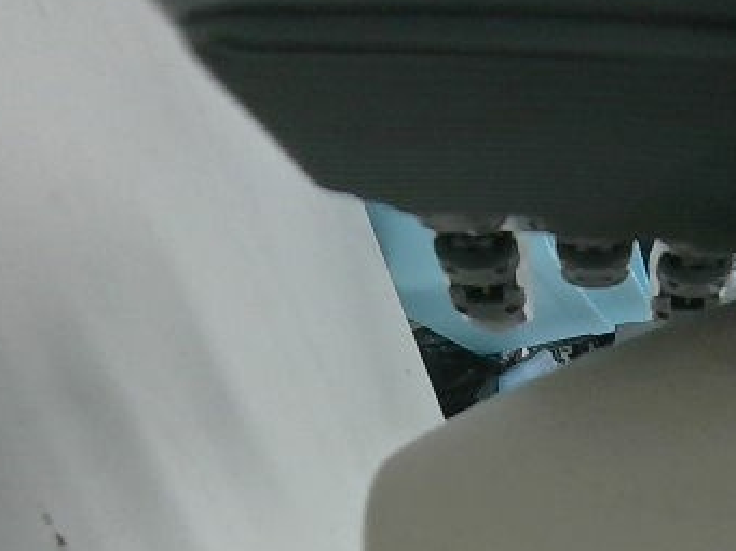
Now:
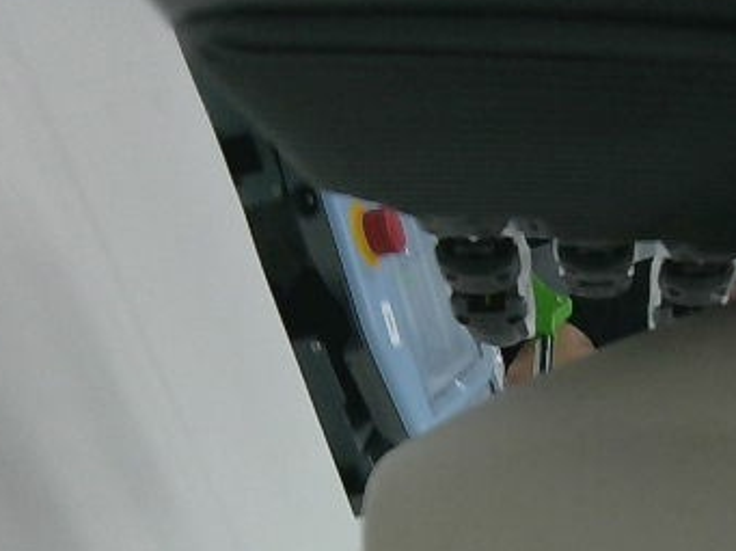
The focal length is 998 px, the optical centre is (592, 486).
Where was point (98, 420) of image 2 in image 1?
out of view
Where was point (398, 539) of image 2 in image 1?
moved
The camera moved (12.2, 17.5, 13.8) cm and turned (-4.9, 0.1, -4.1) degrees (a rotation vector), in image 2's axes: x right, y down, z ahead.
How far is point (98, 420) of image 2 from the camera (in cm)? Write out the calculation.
In image 1: out of view, so can't triangulate
Depth ≈ 34.4 cm
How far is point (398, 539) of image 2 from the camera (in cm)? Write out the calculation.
In image 1: it moved, so can't triangulate
Depth ≈ 13.1 cm
